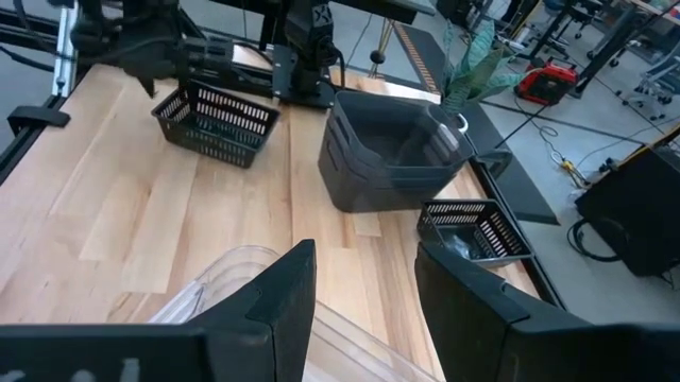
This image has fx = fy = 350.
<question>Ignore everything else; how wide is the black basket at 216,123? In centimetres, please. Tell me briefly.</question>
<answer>The black basket at 216,123 has a width of 16.2 cm.</answer>
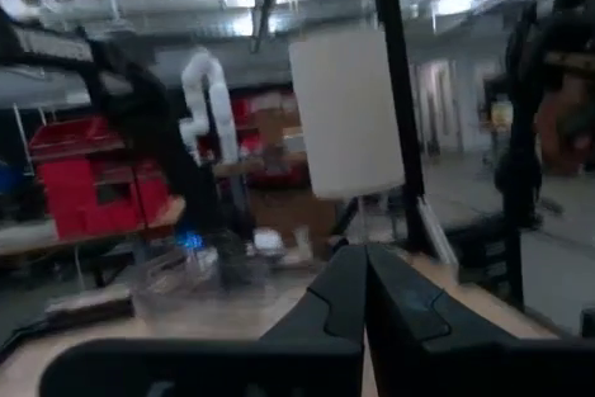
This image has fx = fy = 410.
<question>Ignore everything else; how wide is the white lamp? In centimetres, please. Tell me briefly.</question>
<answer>The white lamp has a width of 14.6 cm.</answer>
